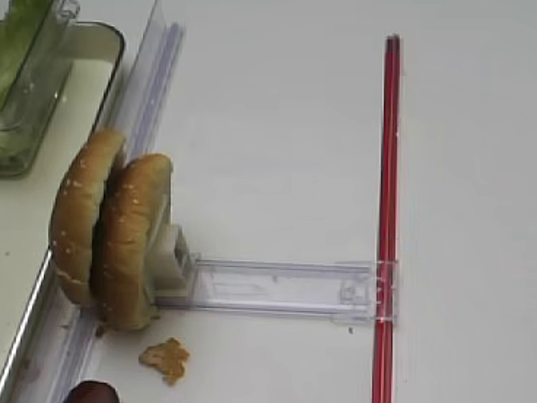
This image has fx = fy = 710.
Prompt: The crumb sits toward which compass direction, west or east, if this photo was taken with the camera level and looking south?
Response: east

Prompt: If the image centre were the origin and the x-axis pointed right, would the crumb's x value be negative or positive?
Response: negative

